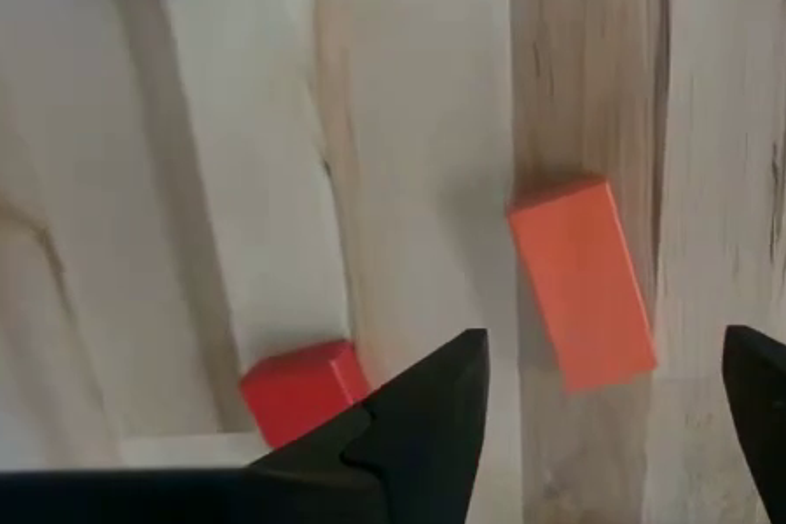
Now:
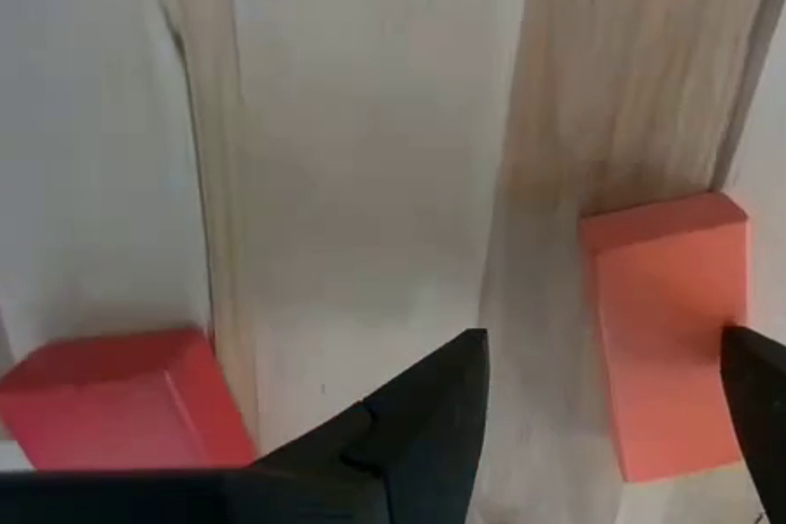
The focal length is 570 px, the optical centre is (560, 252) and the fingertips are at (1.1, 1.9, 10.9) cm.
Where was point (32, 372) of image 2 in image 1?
[257, 378]
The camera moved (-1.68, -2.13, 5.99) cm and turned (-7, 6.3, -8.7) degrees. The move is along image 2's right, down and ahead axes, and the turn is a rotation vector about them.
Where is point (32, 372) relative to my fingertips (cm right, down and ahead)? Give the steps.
Match in image 1: (257, 378)
Lens distortion: small
With the camera's turn undone = (257, 378) rotated by (7, -6.3, 8.7) degrees = (165, 259)
Disparity in x = 165 − 32 = 133 px
Pixels from centre = 165 − 560 = -395 px
Depth = (focal length × move right − pixels from centre × move ahead) ÷ disparity = (570 × (-1.68) − (-395) × 5.99) ÷ 133 = (-957.6 − (-2366.05)) ÷ 133 = 1408.45 ÷ 133 = 10.6 cm
Right of the camera ≈ -10.0 cm
Down from the camera ≈ 2.3 cm
Offset = (right, down, depth) − fingertips = (-10.0, 2.3, 10.6) − (1.1, 1.9, 10.9) = (-11.1, 0.4, -0.3) cm
Between the fingers? no
